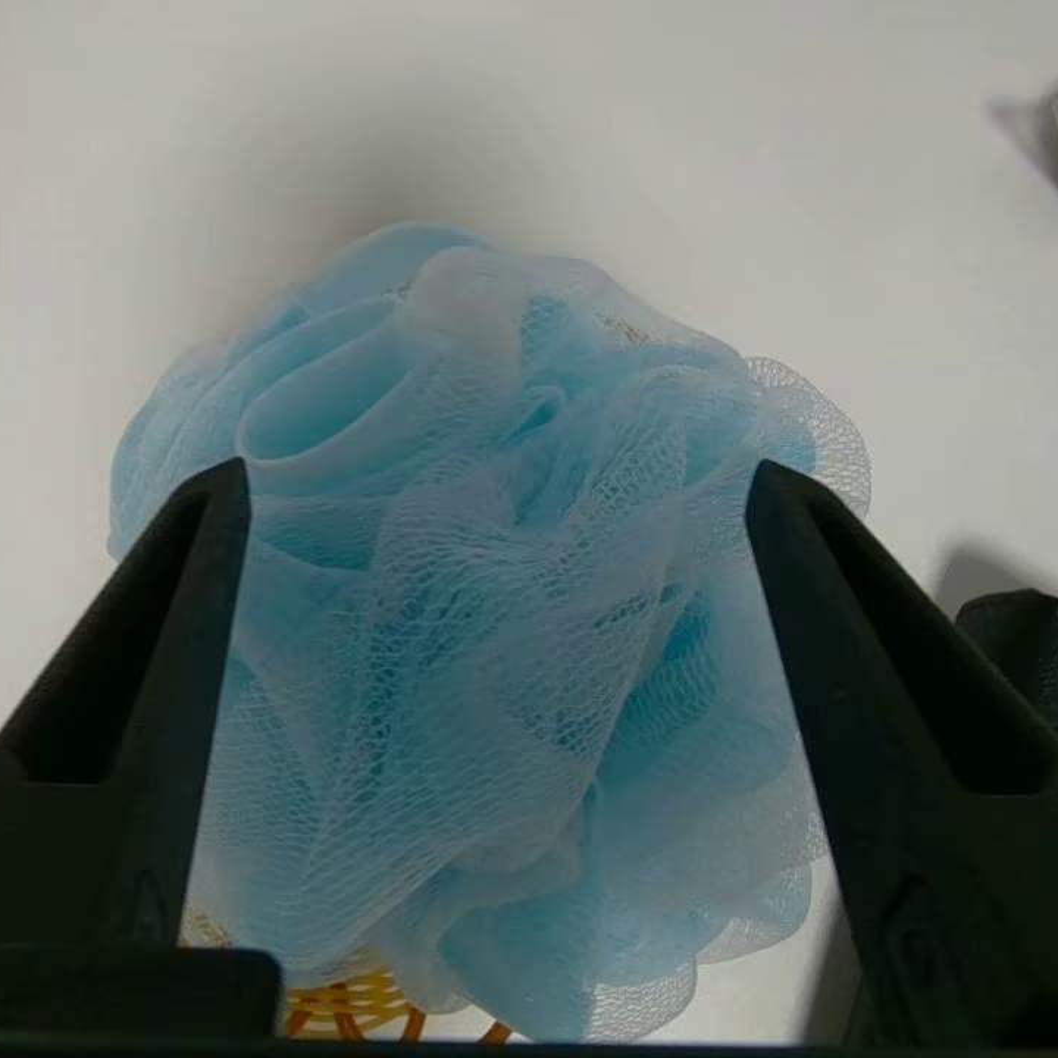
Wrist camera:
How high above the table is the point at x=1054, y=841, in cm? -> 19
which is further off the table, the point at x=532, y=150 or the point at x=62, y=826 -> point at x=62, y=826
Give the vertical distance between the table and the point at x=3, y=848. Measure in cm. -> 19
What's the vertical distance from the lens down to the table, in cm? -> 27
